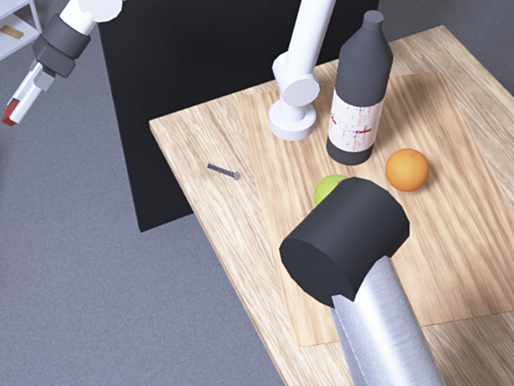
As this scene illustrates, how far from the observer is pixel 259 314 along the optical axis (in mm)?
1128

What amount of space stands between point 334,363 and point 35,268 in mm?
1193

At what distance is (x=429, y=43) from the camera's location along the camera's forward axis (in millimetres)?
1531

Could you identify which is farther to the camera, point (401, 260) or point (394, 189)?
point (394, 189)

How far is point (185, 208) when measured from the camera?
2097mm

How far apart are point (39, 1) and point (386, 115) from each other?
182.8 centimetres

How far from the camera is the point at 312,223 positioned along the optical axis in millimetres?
684

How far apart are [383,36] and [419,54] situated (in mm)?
421

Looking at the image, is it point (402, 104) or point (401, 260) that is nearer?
point (401, 260)

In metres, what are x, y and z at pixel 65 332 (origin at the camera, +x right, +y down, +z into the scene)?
(-0.514, 0.374, 1.889)

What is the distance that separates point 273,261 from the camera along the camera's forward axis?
1187 mm

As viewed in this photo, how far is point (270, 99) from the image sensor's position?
4.644ft

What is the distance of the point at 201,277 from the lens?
200.1cm

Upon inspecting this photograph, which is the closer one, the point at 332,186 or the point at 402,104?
the point at 332,186

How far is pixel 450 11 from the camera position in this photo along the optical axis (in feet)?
8.997

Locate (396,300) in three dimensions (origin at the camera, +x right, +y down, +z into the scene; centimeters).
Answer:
(13.4, 10.3, 67.6)

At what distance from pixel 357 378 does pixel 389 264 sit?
18.9 centimetres
